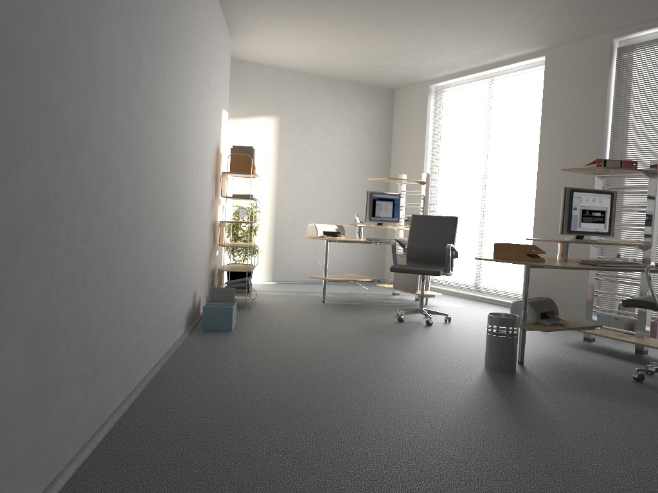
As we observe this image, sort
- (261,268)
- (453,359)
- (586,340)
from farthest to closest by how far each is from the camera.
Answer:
(261,268), (586,340), (453,359)

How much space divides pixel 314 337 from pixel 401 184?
129 inches

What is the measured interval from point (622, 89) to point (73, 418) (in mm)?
5783

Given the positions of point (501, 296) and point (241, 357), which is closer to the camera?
point (241, 357)

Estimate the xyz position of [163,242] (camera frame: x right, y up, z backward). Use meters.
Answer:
(-1.03, 0.02, -3.54)

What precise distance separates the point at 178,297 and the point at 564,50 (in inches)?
195

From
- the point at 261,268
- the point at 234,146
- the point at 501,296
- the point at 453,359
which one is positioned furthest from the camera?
the point at 261,268

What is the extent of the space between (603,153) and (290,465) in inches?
197

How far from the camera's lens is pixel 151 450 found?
7.58 ft

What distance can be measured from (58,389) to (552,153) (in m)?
5.78

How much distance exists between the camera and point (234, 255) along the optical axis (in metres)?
7.09

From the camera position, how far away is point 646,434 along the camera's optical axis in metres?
2.78

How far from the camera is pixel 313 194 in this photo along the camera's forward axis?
8.25m

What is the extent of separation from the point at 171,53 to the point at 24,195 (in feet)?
7.01

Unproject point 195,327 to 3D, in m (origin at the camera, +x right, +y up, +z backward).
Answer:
(-1.11, -0.68, -4.75)

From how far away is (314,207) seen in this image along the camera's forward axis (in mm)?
8283

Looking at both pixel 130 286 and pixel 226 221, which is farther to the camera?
pixel 226 221

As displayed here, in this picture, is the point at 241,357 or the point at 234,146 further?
the point at 234,146

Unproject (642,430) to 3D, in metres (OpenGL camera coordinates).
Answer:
(1.56, -0.92, -2.84)

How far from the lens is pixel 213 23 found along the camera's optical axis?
5.16 meters

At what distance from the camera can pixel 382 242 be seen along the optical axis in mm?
6258

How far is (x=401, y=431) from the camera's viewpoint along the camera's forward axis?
2665 millimetres

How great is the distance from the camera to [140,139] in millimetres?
2888
